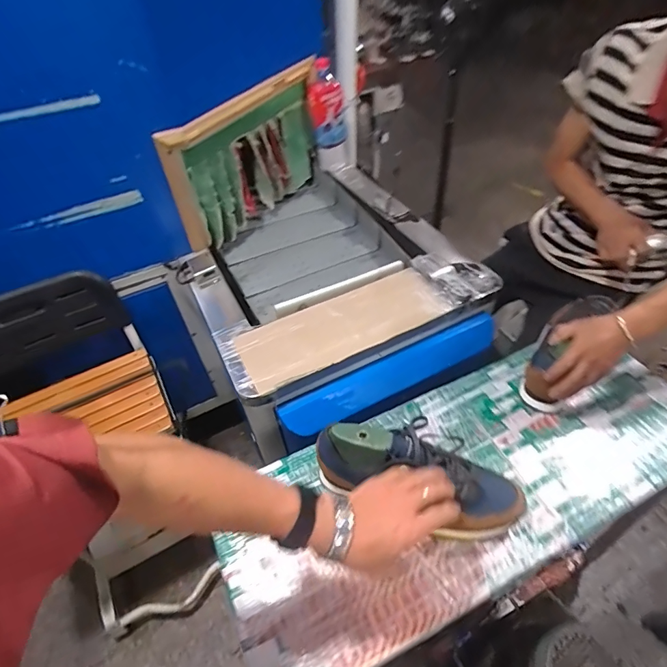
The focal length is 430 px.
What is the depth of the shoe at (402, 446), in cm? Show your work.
Edges: (322, 430), (520, 518)
Actual size parallel to the image plane ≈ 32.0 cm
Size in pixels = √((520 − 322)² + (518 − 430)²) = 217 px
Distance from the camera = focal length × actual size ÷ size in pixels = 430 × 32.0 ÷ 217 = 63.4 cm
